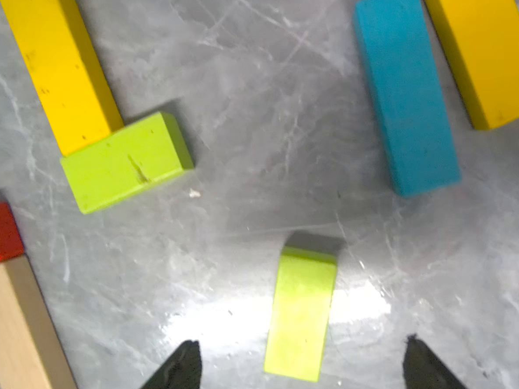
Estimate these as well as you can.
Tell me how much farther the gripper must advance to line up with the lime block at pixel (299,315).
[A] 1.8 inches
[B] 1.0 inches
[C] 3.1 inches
[A]
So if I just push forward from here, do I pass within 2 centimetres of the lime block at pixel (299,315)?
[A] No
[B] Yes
[A]
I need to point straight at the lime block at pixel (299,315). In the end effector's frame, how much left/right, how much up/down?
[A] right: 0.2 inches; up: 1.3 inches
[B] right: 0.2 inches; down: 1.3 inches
[B]
